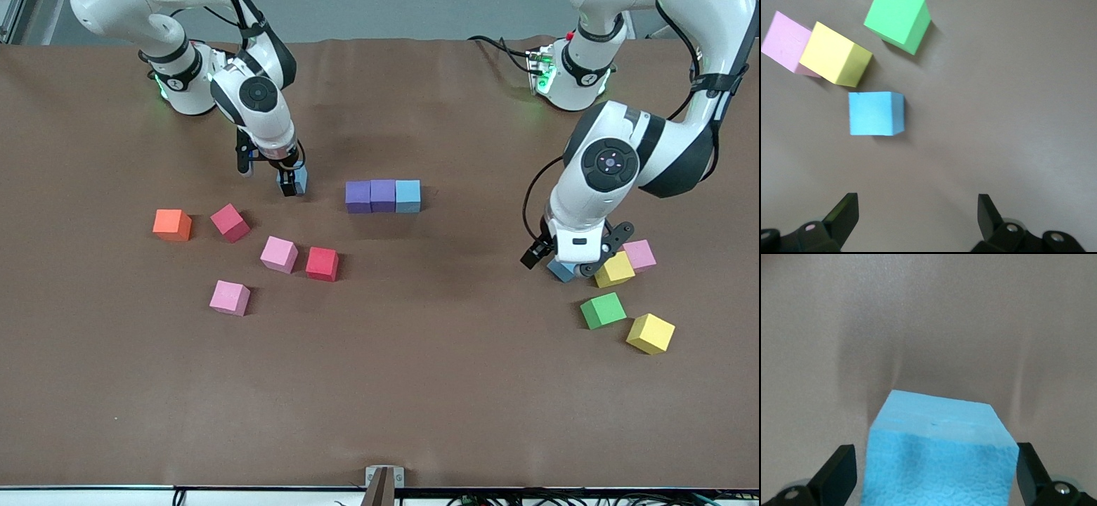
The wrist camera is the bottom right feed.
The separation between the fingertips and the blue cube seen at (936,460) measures 0.059 m.
